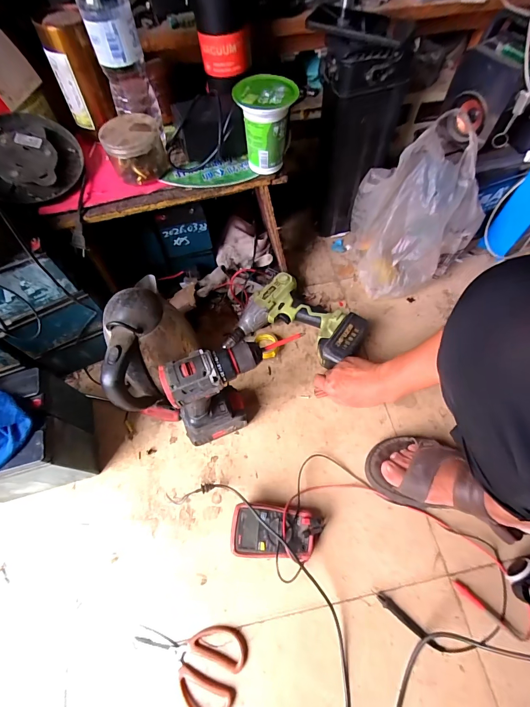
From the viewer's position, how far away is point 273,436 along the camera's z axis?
0.640 metres

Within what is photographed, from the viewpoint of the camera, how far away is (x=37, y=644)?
512mm

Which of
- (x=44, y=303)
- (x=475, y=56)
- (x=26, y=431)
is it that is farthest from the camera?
(x=475, y=56)

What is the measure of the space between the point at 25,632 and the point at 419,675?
23.59 inches

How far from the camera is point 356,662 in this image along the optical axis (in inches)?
19.42

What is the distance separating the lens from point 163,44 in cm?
56.9

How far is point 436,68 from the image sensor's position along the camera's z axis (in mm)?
716

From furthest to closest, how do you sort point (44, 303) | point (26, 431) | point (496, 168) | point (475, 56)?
1. point (496, 168)
2. point (475, 56)
3. point (44, 303)
4. point (26, 431)

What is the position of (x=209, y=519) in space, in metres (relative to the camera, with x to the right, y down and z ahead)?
(-0.096, 0.288, 0.581)

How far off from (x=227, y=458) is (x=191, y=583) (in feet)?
0.656

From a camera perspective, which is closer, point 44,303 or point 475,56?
point 44,303

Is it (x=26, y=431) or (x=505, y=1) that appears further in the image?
(x=505, y=1)

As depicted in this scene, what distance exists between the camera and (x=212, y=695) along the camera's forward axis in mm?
479

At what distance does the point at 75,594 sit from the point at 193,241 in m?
0.653

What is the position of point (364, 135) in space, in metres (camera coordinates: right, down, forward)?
(0.193, -0.422, 0.648)

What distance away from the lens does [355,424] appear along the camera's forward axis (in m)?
0.650

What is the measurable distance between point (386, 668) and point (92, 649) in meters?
0.437

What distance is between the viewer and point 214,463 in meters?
0.620

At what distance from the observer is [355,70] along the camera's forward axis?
548mm

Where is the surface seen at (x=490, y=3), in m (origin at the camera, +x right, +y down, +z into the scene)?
(0.425, -0.660, 0.632)

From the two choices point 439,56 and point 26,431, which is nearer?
point 26,431

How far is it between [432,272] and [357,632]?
677 millimetres

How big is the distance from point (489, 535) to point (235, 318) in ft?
2.020
